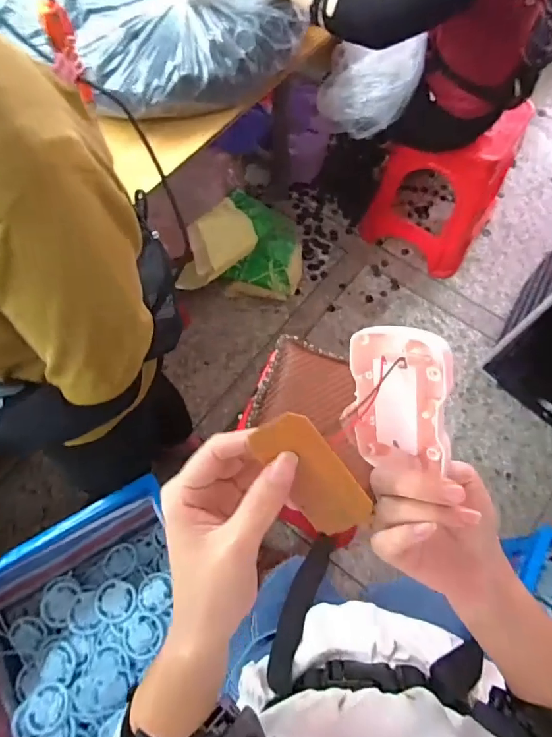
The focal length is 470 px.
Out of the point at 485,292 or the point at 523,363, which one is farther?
the point at 485,292

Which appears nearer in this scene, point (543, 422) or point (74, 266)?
point (74, 266)

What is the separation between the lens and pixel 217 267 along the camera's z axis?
1300 mm

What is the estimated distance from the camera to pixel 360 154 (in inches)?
73.12

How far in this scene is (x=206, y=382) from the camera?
63.12 inches

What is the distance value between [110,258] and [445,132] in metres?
1.290

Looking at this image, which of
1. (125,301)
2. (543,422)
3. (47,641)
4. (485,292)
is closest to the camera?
(125,301)

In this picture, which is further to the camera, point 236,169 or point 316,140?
point 316,140

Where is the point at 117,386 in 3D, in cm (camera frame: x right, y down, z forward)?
(-16.8, 1.9, 49.5)

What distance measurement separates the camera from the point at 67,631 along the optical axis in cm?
116.9

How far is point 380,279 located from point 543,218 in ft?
2.370

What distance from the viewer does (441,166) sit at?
1460mm

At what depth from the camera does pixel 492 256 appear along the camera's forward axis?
178.7 centimetres

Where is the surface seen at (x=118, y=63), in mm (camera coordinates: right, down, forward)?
(-311, -600, 918)

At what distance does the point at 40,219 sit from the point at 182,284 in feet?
3.306

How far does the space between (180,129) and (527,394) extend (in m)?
1.359

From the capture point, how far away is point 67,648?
115.4 centimetres

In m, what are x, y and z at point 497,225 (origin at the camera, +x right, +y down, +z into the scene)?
(0.853, -0.552, 1.796)

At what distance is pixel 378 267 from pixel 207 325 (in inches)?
26.41

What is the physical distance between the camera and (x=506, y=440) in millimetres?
1532

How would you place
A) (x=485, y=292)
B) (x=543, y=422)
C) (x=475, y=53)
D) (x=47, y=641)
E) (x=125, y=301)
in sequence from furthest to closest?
(x=485, y=292), (x=543, y=422), (x=47, y=641), (x=475, y=53), (x=125, y=301)

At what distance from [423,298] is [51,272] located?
1529mm

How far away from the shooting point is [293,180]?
1.910 meters
